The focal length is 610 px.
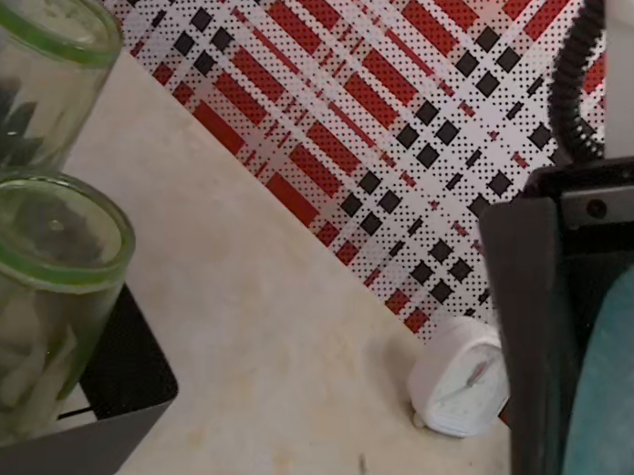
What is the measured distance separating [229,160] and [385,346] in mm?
247

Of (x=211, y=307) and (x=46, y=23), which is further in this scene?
(x=211, y=307)

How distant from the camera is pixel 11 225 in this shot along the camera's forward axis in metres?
0.282

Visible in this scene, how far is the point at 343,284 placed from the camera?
641mm

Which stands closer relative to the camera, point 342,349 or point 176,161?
point 342,349

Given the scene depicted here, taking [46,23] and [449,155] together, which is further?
[449,155]

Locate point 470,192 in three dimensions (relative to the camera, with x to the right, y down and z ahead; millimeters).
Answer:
(171, -46, 668)

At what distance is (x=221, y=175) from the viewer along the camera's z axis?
25.99 inches

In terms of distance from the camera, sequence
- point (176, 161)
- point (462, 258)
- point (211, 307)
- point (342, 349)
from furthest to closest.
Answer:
point (462, 258) → point (176, 161) → point (342, 349) → point (211, 307)

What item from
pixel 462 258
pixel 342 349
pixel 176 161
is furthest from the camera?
pixel 462 258

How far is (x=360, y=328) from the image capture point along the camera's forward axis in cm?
60.5

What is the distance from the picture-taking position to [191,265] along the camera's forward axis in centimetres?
53.3

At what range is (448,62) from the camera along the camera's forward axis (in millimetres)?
644

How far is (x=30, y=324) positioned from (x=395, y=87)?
47.0 centimetres

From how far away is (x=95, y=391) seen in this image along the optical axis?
1.210 feet

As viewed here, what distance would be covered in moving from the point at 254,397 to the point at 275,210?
237 millimetres

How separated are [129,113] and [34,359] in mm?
381

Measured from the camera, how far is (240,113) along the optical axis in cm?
75.3

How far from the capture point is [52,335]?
296 millimetres

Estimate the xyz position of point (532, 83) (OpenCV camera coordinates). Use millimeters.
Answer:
(227, -153, 613)

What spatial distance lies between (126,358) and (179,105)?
0.404m

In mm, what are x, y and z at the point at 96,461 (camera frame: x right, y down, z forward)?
(-89, 90, 321)

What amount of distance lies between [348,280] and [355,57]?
22.9cm
